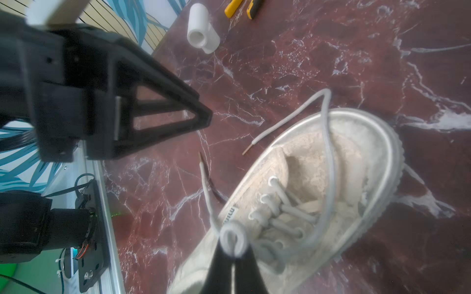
What translation, sideways and vertical only, points the jaws at the white pipe fitting near [203, 38]? A rough figure will do.
Left: 2 inches, then up: 4 inches
Which direction and how far sideways to align the fingertips with the shoe near [316, 189]? A rough figure will do.
Right: 3 inches
How far is it from the fingertips to the marble near [386, 51]? A rough figure will do.
Approx. 9 inches
From the fingertips, how far forward (along the gripper axis) is the white pipe fitting near [203, 38]? A rough figure will do.
Approx. 10 inches
